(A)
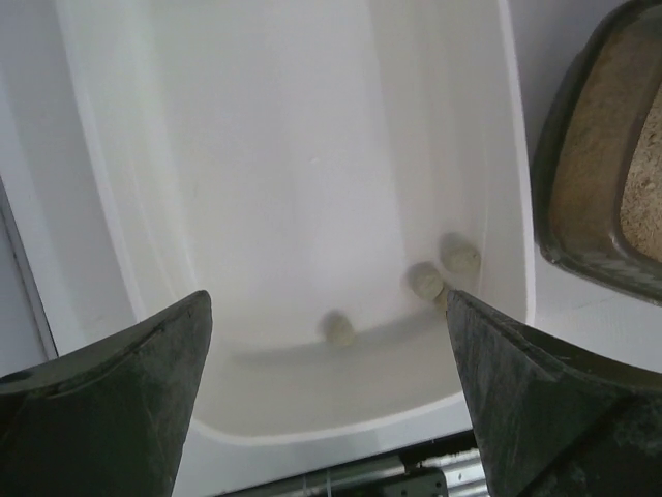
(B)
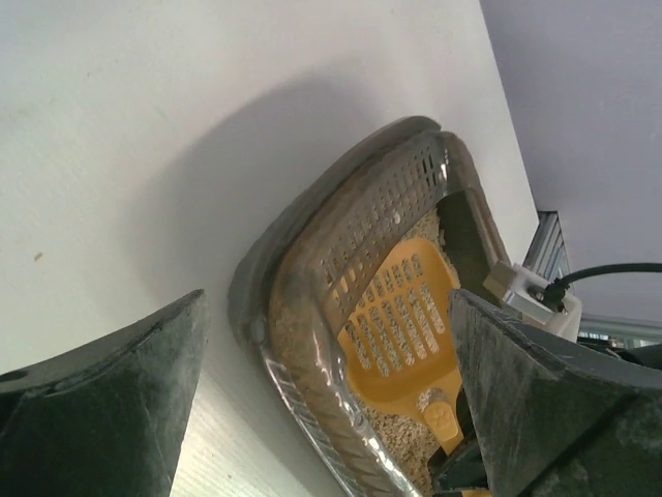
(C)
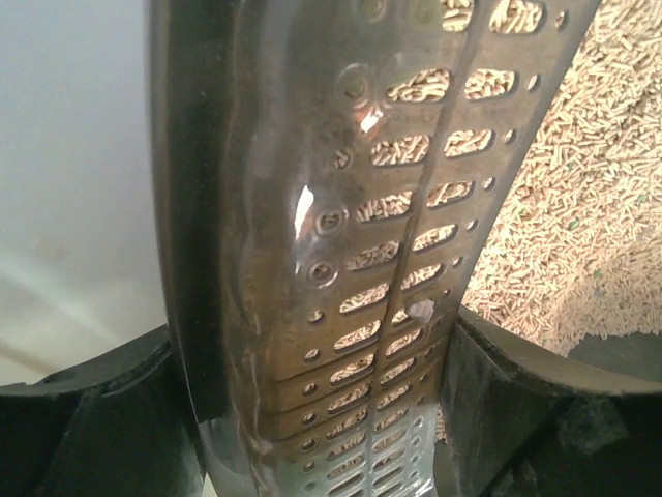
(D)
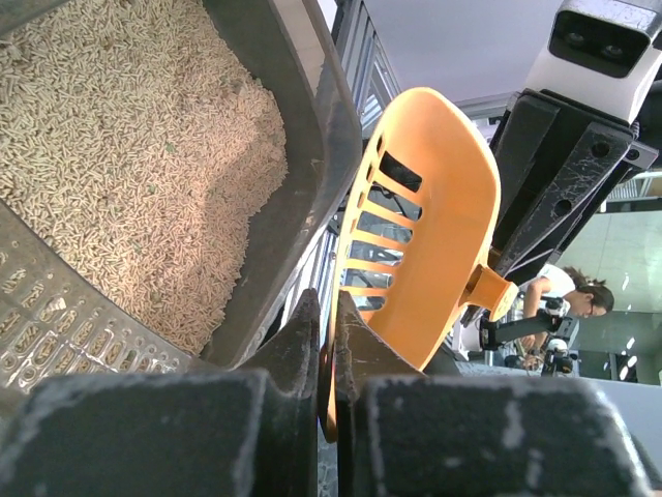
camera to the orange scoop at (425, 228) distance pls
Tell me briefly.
It's 0.186 meters away.
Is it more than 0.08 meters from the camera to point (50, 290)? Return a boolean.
True
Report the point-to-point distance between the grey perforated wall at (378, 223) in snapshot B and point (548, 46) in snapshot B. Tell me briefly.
Just about 0.538 meters.
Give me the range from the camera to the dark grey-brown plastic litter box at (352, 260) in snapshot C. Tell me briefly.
Estimated at 0.071 meters.
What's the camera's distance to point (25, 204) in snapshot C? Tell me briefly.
0.113 meters from the camera.
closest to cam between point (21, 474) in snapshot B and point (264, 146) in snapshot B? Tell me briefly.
Point (21, 474) in snapshot B is closest.
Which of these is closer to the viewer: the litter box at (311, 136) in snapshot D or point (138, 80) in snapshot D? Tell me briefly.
Point (138, 80) in snapshot D is closer.
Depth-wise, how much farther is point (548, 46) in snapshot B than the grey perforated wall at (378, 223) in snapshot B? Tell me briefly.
I'd say 0.343 meters.
